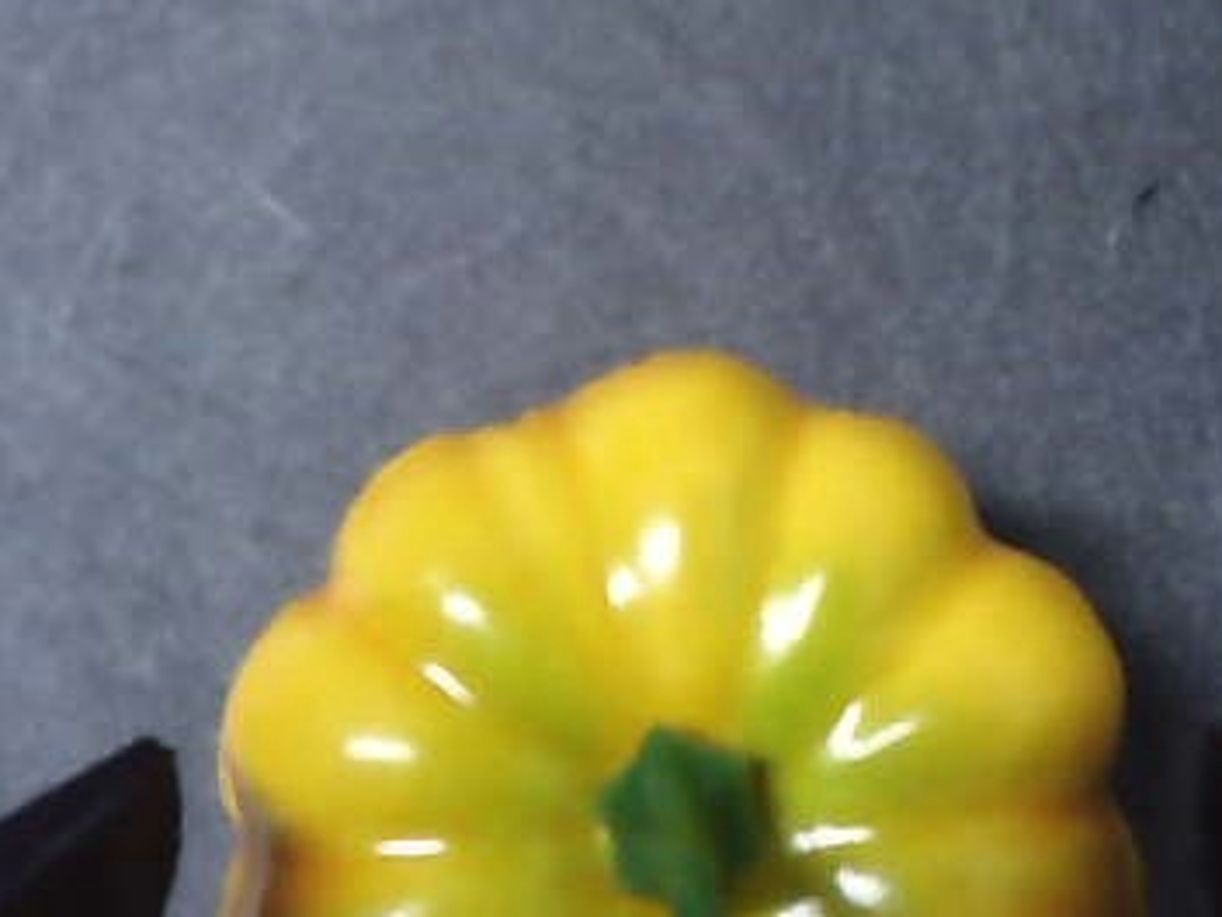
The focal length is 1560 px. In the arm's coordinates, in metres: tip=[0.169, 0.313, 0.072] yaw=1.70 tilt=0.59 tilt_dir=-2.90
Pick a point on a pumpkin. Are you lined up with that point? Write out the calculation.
Pumpkin: pixel (689, 821)
Going straight down, the gripper lands at: (699, 787)
Offset right in the image ≈ 0.000 m
Offset up in the image ≈ -0.003 m
Image right, in the arm's axes = (cos(yaw), sin(yaw)) = (cos(1.70), sin(1.70)) = (-0.129, 0.992)
Image up, in the arm's axes = (-sin(yaw), cos(yaw)) = (-0.992, -0.129)
Move = offset right × image right + offset up × image up = 0.000 × (-0.129, 0.992) + (-0.003) × (-0.992, -0.129) = (0.003, 0.000) m
Goal = tip + move = (0.169, 0.313) + (0.003, 0.000) = (0.172, 0.313) m
Length of the move = √(0.003² + 0.000²) = 0.003 m
Lined up (within 0.02 m)? 0.003 < 0.02, so yes
